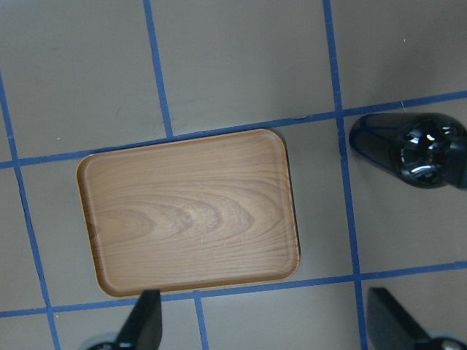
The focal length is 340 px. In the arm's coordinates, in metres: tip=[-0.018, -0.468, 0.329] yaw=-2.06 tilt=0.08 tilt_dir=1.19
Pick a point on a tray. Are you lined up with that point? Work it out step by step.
Tray: pixel (193, 214)
Where the gripper would land: (263, 189)
Offset right in the picture: about -0.103 m
Offset up in the picture: about -0.038 m
Picture right, in the arm's axes = (cos(yaw), sin(yaw)) = (cos(-2.06), sin(-2.06)) = (-0.470, -0.883)
Picture up, in the arm's axes = (-sin(yaw), cos(yaw)) = (0.883, -0.470)
Move = offset right * picture right + offset up * picture up = -0.103 * (-0.470, -0.883) + (-0.038) * (0.883, -0.470) = (0.015, 0.109) m
Target = tip + move = (-0.018, -0.468) + (0.015, 0.109) = (-0.003, -0.359) m
Distance to move = sqrt(0.015^2 + 0.109^2) = 0.110 m
Lined up (within 0.02 m)? 0.110 >= 0.02, so no
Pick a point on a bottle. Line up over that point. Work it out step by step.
Bottle: pixel (420, 147)
Where the gripper would land: (263, 189)
Offset right in the picture: about 0.142 m
Offset up in the picture: about 0.065 m
Picture right, in the arm's axes = (cos(yaw), sin(yaw)) = (cos(-2.06), sin(-2.06)) = (-0.470, -0.883)
Picture up, in the arm's axes = (-sin(yaw), cos(yaw)) = (0.883, -0.470)
Move = offset right * picture right + offset up * picture up = 0.142 * (-0.470, -0.883) + 0.065 * (0.883, -0.470) = (-0.009, -0.156) m
Target = tip + move = (-0.018, -0.468) + (-0.009, -0.156) = (-0.027, -0.624) m
Distance to move = sqrt((-0.009)^2 + (-0.156)^2) = 0.156 m
Lined up already (within 0.02 m)? 0.156 >= 0.02, so no
